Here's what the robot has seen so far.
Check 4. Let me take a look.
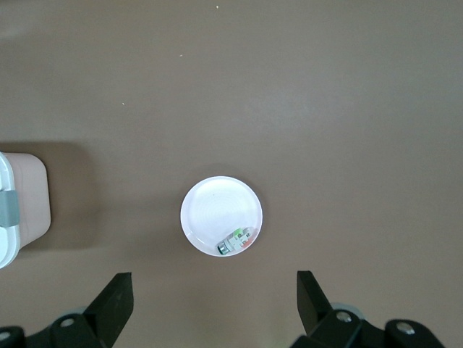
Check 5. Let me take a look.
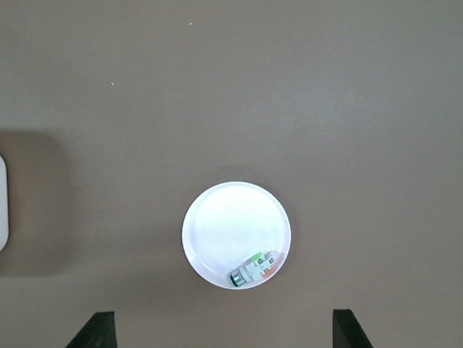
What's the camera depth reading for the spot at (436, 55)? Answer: about 60.8cm
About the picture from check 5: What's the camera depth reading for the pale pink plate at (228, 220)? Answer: about 64.1cm
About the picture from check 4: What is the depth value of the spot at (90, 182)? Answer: about 64.9cm
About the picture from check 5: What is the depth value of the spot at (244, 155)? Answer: about 63.7cm
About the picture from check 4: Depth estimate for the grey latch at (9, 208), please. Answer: about 50.0cm
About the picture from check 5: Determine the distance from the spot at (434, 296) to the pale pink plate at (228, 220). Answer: about 38.6cm
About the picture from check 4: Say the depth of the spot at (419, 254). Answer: about 64.5cm
